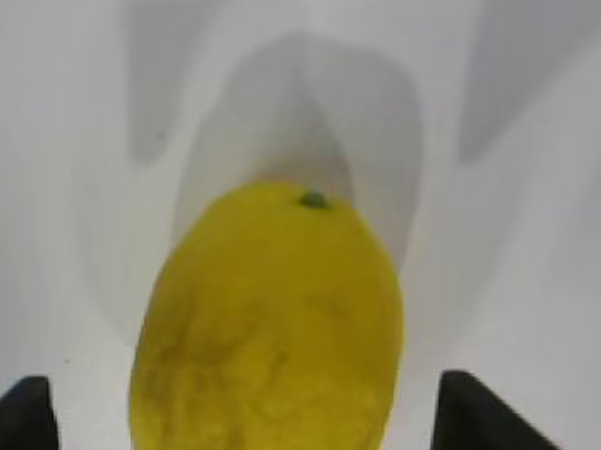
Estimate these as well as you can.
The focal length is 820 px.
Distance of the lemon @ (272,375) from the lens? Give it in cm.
12.6 centimetres
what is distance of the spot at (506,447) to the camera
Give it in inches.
3.7 inches
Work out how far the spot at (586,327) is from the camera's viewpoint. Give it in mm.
174 millimetres
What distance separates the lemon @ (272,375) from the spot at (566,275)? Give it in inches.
2.9 inches
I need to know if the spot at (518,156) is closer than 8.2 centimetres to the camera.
no
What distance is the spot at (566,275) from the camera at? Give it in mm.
170 millimetres
